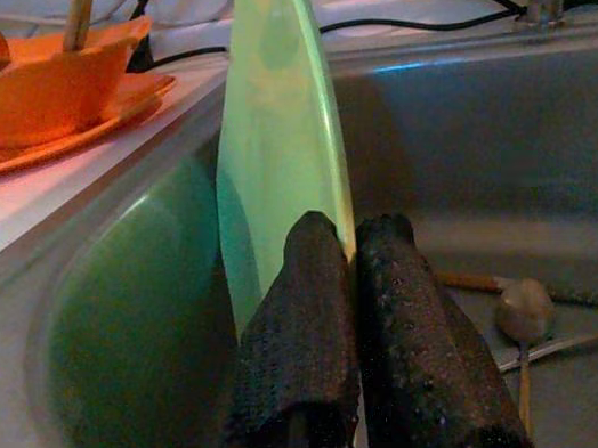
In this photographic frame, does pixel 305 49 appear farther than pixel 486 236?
No

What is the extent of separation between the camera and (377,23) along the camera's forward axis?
434 mm

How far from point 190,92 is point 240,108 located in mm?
238

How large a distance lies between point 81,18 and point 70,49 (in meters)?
0.037

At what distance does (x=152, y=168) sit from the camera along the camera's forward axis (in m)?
0.280

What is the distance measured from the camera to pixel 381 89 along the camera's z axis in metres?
0.384

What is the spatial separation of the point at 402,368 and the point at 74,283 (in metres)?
0.171

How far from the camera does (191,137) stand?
314mm

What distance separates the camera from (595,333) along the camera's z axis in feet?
1.103

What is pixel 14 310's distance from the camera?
0.176 metres

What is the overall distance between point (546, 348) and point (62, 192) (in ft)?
1.131

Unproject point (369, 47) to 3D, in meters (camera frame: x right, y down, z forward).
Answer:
(0.066, -0.167, 0.424)

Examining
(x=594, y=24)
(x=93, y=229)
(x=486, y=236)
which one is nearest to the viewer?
(x=93, y=229)

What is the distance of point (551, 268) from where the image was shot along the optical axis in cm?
38.9

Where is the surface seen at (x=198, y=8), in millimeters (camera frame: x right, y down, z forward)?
(-109, -232, 486)

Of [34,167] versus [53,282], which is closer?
[53,282]

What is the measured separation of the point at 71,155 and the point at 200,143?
0.304 ft

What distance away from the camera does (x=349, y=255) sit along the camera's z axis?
3.37 inches

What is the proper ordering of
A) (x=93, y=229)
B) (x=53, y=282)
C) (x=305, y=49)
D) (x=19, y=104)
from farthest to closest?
(x=19, y=104) → (x=93, y=229) → (x=53, y=282) → (x=305, y=49)

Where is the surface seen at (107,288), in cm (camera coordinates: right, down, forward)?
(-8.5, 2.9, 21.0)

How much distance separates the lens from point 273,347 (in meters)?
0.062

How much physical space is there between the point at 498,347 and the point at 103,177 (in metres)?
0.307

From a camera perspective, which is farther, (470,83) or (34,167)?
(470,83)
